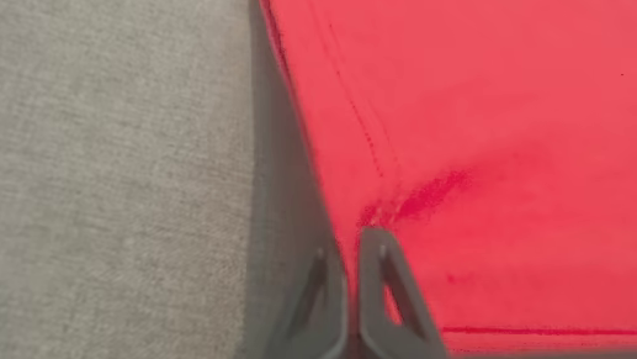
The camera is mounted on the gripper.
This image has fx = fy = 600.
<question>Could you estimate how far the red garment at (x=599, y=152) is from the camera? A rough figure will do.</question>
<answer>20 centimetres</answer>
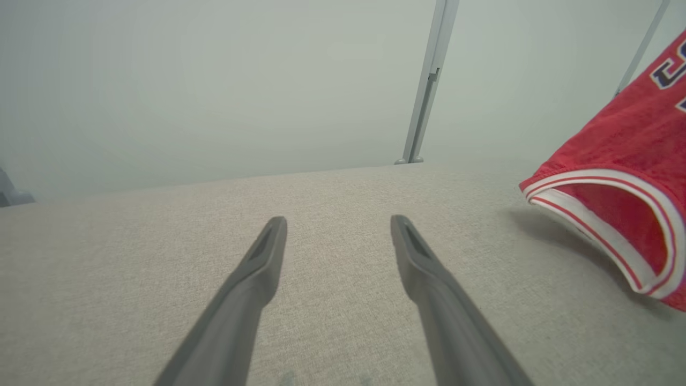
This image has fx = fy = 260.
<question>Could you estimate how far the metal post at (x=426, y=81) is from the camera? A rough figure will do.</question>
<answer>73 centimetres</answer>
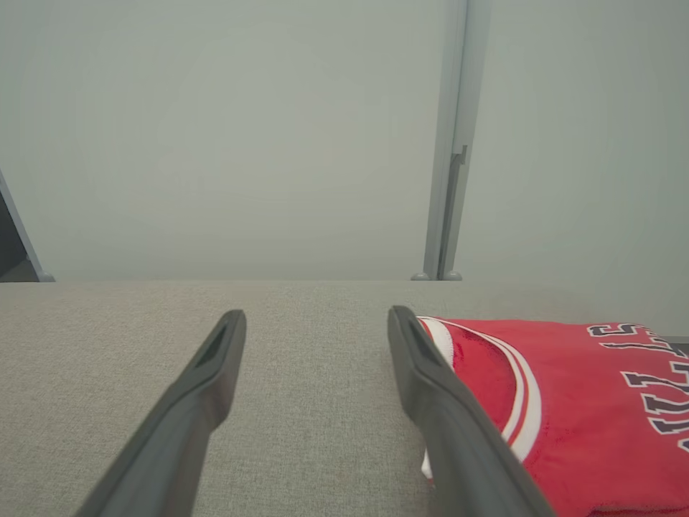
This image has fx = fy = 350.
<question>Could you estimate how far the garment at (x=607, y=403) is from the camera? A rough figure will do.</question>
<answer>22 centimetres</answer>
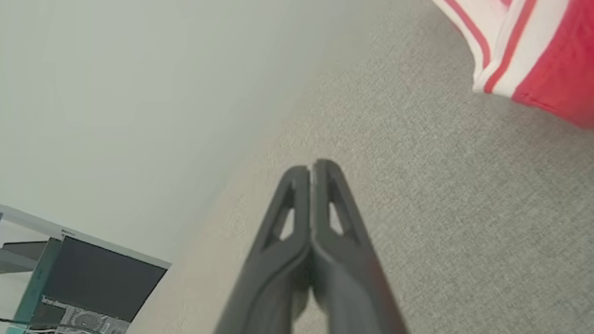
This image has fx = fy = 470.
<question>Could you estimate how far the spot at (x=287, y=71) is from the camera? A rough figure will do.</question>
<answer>83 centimetres</answer>
